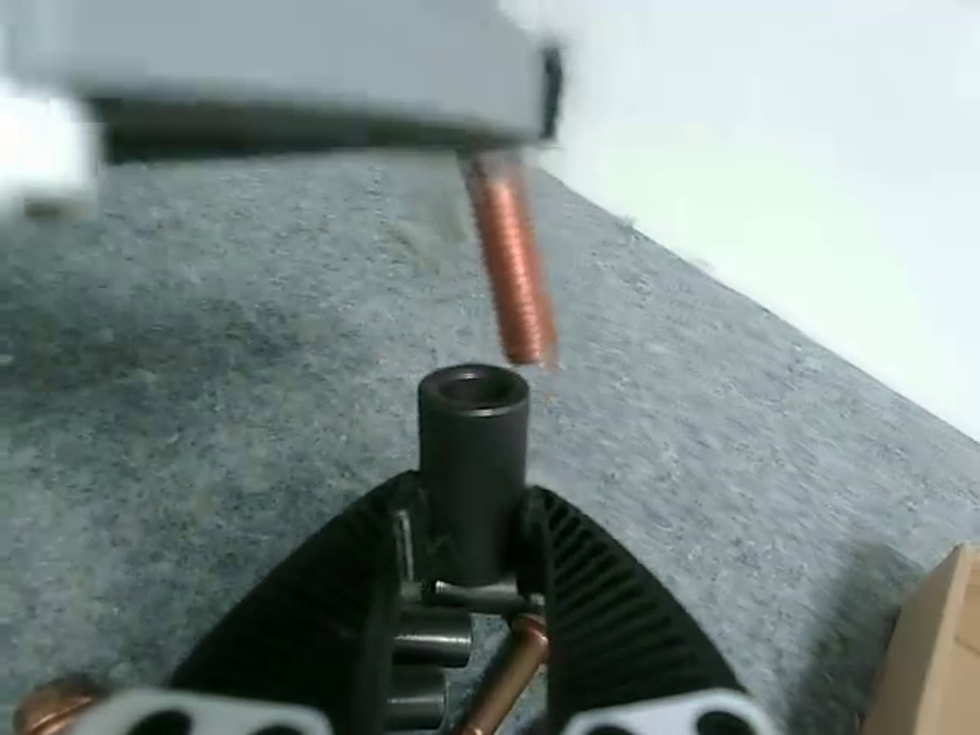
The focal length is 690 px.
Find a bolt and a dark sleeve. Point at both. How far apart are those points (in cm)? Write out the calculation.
Bolt: pixel (506, 666), depth ~ 21.5 cm
Dark sleeve: pixel (472, 444), depth ~ 11.6 cm
Gap across the image ~ 8.0 cm
Depth gap = 21.5 - 11.6 = 9.9 cm
Straight-line distance = sqrt(gap across the image**2 + depth gap**2) = sqrt(8.0**2 + 9.9**2) = 12.7 cm
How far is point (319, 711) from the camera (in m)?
0.074
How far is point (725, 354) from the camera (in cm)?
40.7
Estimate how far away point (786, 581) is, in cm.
28.6
